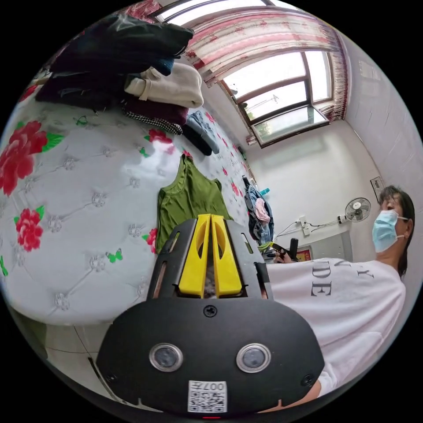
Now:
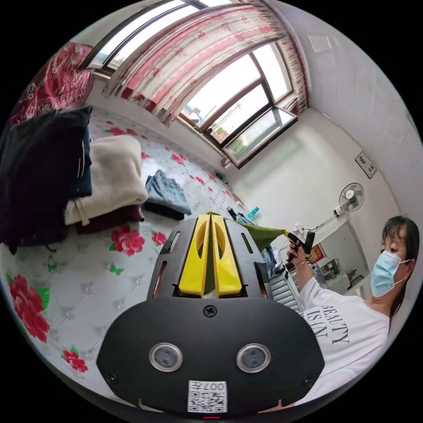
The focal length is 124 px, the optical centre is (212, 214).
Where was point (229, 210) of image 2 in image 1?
[244, 178]
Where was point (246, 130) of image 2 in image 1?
[279, 116]
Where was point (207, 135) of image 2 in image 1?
[241, 108]
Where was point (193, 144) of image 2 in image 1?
[226, 111]
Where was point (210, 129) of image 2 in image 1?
[245, 104]
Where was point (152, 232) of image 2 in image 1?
[182, 149]
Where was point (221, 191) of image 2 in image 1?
[240, 161]
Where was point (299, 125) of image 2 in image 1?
[329, 130]
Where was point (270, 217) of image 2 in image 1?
[278, 201]
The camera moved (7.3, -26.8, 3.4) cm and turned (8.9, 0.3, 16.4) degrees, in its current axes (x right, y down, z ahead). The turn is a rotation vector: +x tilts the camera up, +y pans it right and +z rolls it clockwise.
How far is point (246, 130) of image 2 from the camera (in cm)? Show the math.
Match in image 1: (279, 116)
Lens distortion: too large to triangulate
Depth by eye ≈ 197.2 cm
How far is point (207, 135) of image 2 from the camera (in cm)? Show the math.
Match in image 1: (241, 108)
Lens distortion: too large to triangulate
Depth by eye ≈ 187.8 cm
